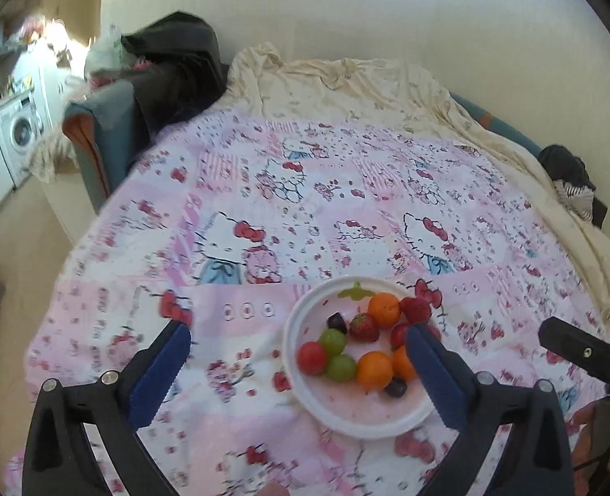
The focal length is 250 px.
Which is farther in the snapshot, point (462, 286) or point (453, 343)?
point (462, 286)

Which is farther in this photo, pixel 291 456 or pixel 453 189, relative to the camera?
pixel 453 189

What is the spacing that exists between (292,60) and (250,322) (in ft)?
4.748

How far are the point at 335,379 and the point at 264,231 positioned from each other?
0.715 feet

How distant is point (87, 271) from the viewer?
228 mm

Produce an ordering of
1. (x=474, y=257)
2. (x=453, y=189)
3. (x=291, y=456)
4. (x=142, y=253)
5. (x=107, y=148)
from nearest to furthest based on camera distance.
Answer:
1. (x=291, y=456)
2. (x=142, y=253)
3. (x=107, y=148)
4. (x=474, y=257)
5. (x=453, y=189)

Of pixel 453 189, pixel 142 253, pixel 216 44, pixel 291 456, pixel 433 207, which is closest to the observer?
pixel 291 456

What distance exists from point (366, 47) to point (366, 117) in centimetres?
74.7

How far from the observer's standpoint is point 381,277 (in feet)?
1.093

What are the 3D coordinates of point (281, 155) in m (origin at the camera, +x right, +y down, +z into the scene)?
(-0.051, -0.200, 0.525)

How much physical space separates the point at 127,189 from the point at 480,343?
1.852ft

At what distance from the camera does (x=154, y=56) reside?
2.124ft

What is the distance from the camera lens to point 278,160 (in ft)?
1.677

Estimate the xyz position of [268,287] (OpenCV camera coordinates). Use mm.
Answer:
(-42, 45, 289)

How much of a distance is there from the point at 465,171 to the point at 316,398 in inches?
30.14

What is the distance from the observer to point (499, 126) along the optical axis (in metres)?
0.827

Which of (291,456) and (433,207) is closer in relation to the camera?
(291,456)

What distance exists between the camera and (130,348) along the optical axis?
0.202 meters

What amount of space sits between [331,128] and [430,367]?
76.4cm

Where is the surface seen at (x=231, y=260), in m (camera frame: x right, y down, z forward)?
(-0.088, 0.015, 0.297)

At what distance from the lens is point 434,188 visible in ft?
1.735

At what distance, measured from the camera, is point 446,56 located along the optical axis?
1.045 m

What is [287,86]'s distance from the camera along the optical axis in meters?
1.030
